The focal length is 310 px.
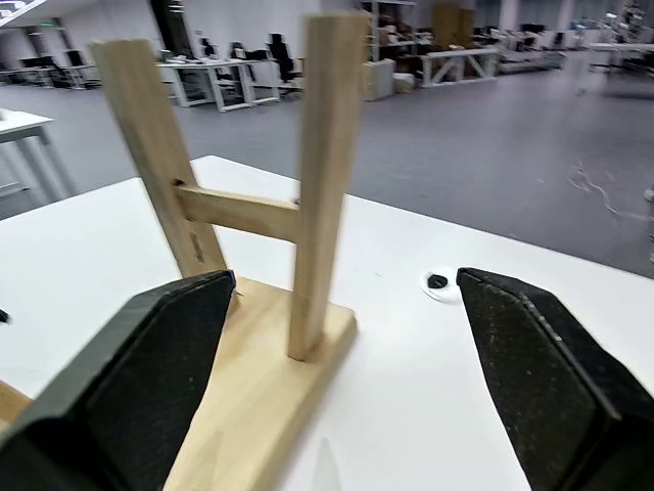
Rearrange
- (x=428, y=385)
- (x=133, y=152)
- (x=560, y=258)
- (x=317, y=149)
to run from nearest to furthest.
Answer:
(x=317, y=149), (x=133, y=152), (x=428, y=385), (x=560, y=258)

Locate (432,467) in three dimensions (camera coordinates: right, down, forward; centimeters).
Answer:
(6.0, 13.5, 20.1)

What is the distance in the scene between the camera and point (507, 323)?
0.072m

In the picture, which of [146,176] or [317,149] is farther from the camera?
[146,176]

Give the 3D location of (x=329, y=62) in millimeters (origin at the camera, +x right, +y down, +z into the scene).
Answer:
(-4, -79, 124)

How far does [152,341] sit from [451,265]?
353mm

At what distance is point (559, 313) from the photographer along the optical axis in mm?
64

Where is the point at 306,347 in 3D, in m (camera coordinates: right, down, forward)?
(-0.026, 0.067, 0.238)

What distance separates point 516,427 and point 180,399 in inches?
2.98

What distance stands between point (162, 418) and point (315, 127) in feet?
0.401

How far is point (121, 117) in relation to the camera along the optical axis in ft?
0.575

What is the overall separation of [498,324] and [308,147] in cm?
11.2

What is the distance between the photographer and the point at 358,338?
29.1 centimetres

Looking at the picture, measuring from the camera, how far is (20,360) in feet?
0.969

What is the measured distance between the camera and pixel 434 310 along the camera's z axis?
0.313 metres

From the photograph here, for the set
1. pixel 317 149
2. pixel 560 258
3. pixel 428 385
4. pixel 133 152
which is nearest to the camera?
pixel 317 149

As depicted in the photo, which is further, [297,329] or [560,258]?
[560,258]

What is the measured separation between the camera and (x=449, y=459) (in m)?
0.205

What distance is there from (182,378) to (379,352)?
225 millimetres

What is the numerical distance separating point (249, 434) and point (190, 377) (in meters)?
0.153

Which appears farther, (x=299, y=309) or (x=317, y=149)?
(x=299, y=309)

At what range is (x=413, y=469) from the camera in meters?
0.202

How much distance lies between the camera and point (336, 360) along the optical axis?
26.4 centimetres
